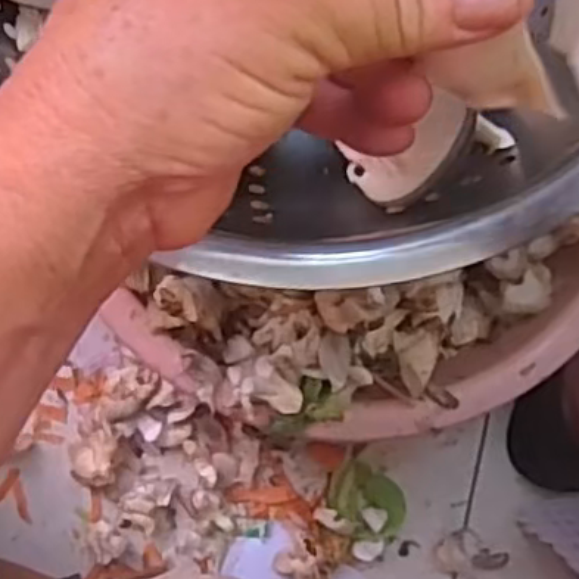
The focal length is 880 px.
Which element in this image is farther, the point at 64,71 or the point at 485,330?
the point at 485,330

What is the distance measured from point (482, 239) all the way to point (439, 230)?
16 mm

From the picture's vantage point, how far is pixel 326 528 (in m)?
0.726

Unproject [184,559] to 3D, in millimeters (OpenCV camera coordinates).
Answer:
(-86, 215, 725)

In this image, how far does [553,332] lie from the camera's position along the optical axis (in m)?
0.578

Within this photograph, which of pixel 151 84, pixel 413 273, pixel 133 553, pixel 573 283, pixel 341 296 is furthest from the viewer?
pixel 133 553

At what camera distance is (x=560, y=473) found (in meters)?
0.721

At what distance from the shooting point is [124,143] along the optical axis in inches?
7.24

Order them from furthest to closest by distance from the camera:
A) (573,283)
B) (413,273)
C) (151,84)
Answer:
(573,283)
(413,273)
(151,84)

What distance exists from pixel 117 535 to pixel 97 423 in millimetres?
91

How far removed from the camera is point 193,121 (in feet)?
0.606

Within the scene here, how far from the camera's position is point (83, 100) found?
0.595 feet

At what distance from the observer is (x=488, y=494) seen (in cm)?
76.7

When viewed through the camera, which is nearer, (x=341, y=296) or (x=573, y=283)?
(x=341, y=296)

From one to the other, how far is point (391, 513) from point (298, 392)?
246 mm

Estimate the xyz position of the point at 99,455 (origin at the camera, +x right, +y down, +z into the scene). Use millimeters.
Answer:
(-148, 128, 682)

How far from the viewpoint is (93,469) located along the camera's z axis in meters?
0.681

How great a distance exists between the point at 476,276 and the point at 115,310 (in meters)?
0.239

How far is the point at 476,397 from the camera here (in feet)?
1.873

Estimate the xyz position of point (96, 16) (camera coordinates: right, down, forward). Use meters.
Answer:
(-0.041, -0.059, 0.182)

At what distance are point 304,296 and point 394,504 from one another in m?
0.273
